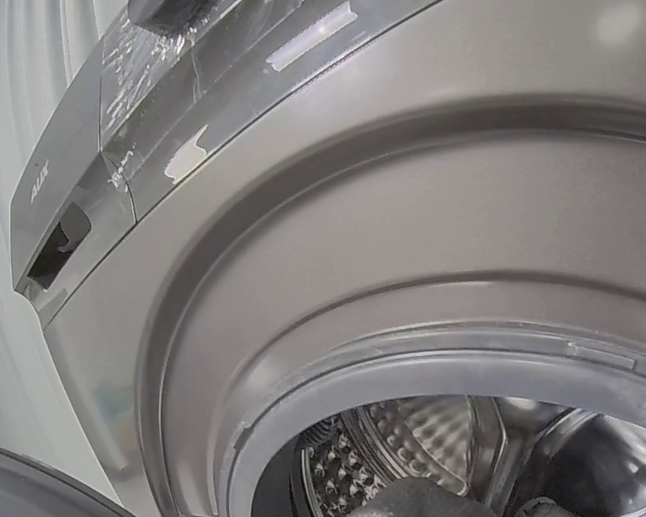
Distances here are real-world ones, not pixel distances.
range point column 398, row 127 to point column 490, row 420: 38cm
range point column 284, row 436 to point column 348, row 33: 16cm
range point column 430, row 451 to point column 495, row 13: 49cm
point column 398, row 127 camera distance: 11cm
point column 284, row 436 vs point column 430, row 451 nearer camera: Point column 284, row 436
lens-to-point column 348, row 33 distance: 12cm
